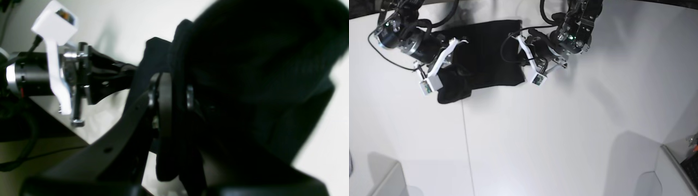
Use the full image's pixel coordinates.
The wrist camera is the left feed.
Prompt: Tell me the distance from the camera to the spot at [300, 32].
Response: Looks like 7.6 inches.

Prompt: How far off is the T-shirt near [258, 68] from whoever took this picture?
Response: Roughly 8.2 inches.

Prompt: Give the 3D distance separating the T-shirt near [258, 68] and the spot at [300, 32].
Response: It's about 2.6 inches.

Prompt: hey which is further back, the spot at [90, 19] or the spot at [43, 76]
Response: The spot at [90, 19], by depth.

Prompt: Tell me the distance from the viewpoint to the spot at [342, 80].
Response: 7.5 inches from the camera.

